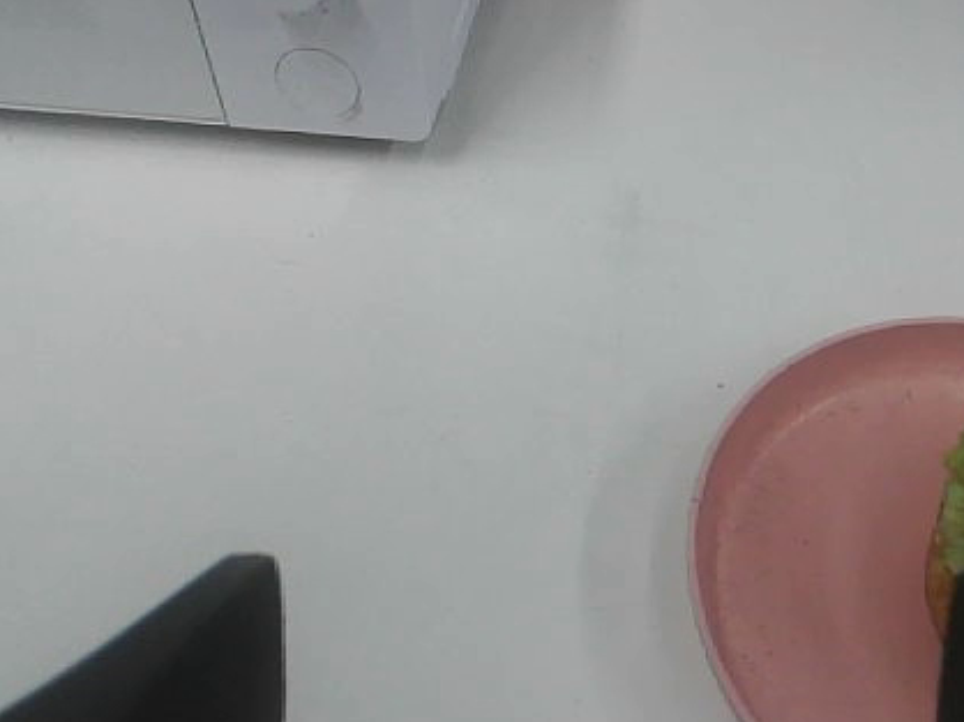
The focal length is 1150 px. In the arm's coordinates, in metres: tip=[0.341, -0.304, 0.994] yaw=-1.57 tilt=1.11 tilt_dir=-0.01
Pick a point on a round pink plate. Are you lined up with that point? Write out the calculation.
Round pink plate: pixel (810, 570)
Going straight down, the gripper lands: below the picture
Offset right in the picture ≈ 0.075 m
Offset up in the picture ≈ 0.150 m
Picture right, in the arm's axes = (cos(yaw), sin(yaw)) = (cos(-1.57), sin(-1.57)) = (0.001, -1.000)
Picture up, in the arm's axes = (-sin(yaw), cos(yaw)) = (1.000, 0.001)
Move = offset right × picture right + offset up × picture up = 0.075 × (0.001, -1.000) + 0.150 × (1.000, 0.001) = (0.150, -0.075) m
Target = tip + move = (0.341, -0.304) + (0.150, -0.075) = (0.491, -0.379) m
Distance to move = √(0.150² + (-0.075)²) = 0.168 m
Lined up (within 0.02 m)? 0.168 ≥ 0.02, so no
